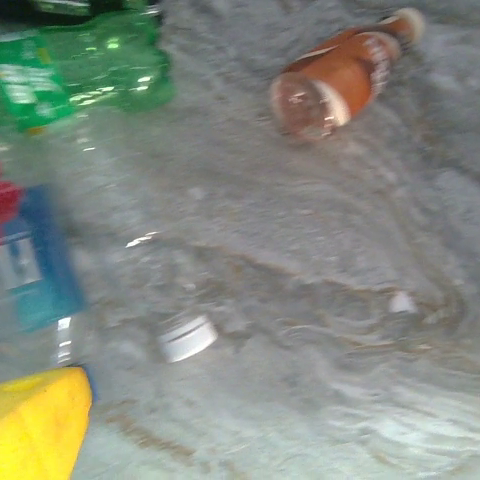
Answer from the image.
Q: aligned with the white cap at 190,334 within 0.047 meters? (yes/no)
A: No.
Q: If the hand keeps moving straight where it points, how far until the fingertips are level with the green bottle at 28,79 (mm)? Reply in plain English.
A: The fingertips would come level with the green bottle at 28,79 after a forward move of 164 millimeters.
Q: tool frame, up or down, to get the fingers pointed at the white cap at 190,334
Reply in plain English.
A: To aim directly at the white cap at 190,334, the end effector must shift, in its own frame, down.
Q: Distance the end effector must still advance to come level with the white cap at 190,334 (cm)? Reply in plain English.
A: The approach-axis offset between the TCP and the white cap at 190,334 is 12.6 centimeters.
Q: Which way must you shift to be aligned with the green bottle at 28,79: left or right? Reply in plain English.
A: The green bottle at 28,79 lies to the gripper's left.
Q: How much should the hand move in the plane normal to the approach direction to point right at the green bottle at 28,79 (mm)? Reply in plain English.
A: To center the green bottle at 28,79 on the tool axis, the gripper moves 143 millimeters left and 59 millimeters up.
